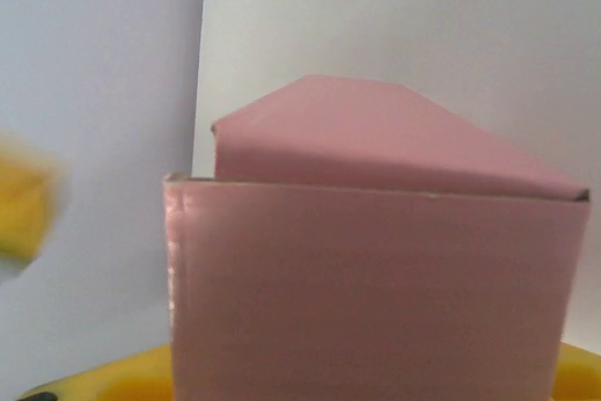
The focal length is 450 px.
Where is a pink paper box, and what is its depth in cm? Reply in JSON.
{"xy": [374, 256], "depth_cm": 4.8}
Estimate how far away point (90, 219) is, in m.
0.66
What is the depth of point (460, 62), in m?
0.20
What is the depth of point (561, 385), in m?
0.07
